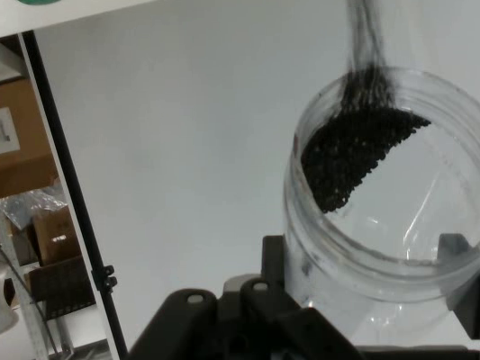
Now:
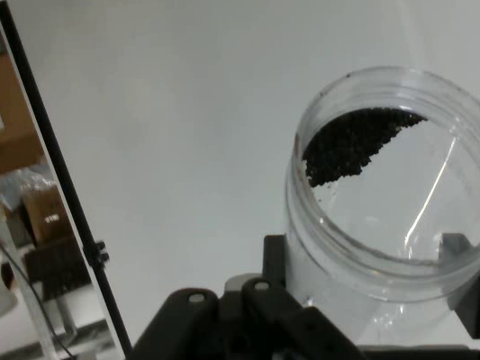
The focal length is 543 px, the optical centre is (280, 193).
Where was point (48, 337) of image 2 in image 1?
[44, 356]
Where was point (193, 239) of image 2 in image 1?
[199, 267]
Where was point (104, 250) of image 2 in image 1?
[113, 274]
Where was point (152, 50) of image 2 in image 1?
[170, 82]
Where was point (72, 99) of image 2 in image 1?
[90, 125]
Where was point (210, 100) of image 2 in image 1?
[223, 131]
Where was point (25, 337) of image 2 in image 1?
[22, 354]
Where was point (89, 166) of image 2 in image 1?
[102, 191]
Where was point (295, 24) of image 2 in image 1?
[310, 63]
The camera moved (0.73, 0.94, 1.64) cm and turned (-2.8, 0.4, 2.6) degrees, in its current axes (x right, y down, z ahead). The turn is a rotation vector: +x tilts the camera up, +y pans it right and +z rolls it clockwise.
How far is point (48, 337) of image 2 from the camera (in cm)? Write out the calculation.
Match in image 1: (44, 356)
Lens distortion: small
Corrected for the turn = (44, 356) rotated by (2.8, -0.4, -2.6) degrees = (50, 338)
Disparity in x = 50 − 48 = 2 px, too small to triangulate
Depth by eye ≈ 309.3 cm
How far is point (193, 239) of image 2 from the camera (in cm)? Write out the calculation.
Match in image 1: (199, 267)
Lens distortion: small
Corrected for the turn = (199, 267) rotated by (2.8, -0.4, -2.6) degrees = (198, 244)
Disparity in x = 198 − 193 = 5 px, too small to triangulate
Depth by eye ≈ 99.0 cm
